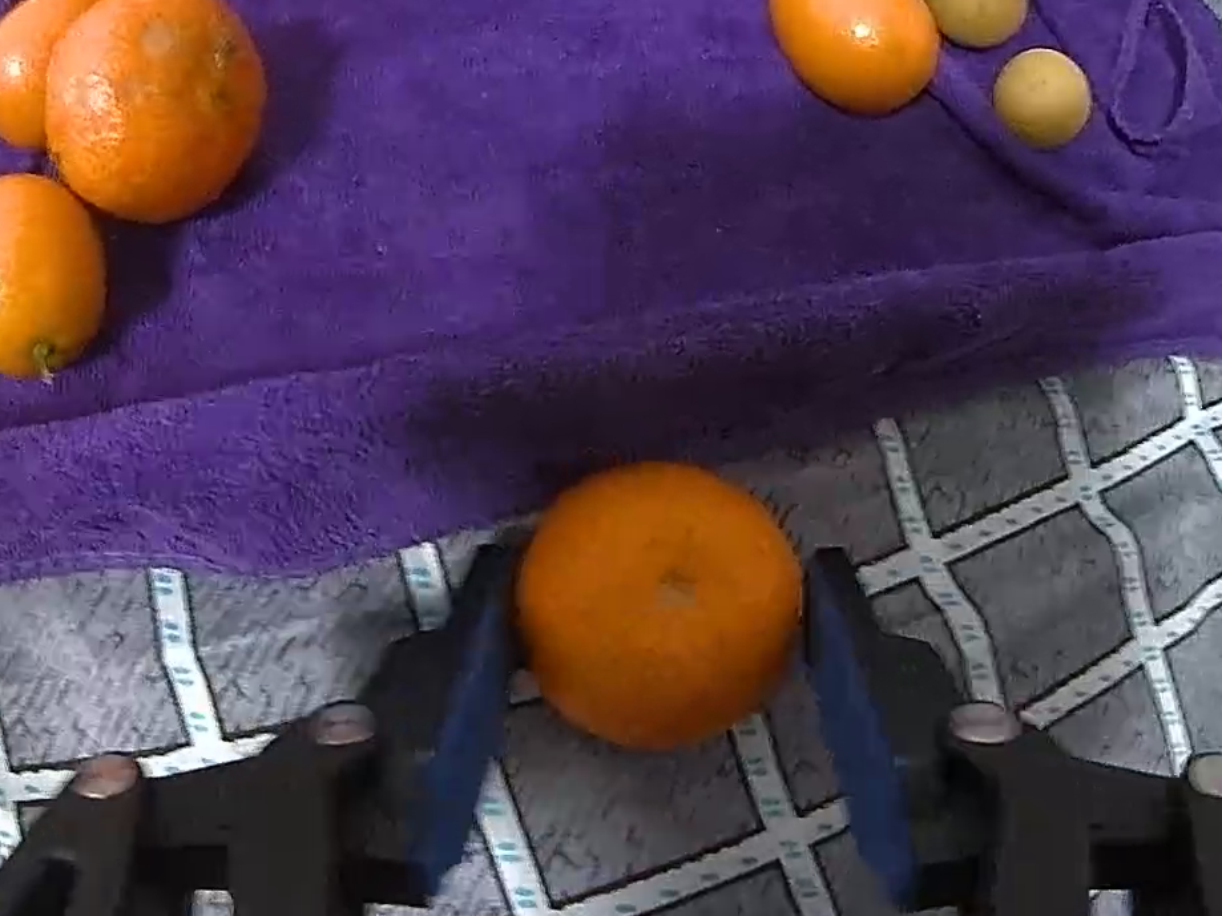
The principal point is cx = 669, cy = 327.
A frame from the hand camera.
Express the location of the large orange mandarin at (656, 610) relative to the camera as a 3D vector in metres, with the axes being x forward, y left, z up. (0.099, 0.001, -0.031)
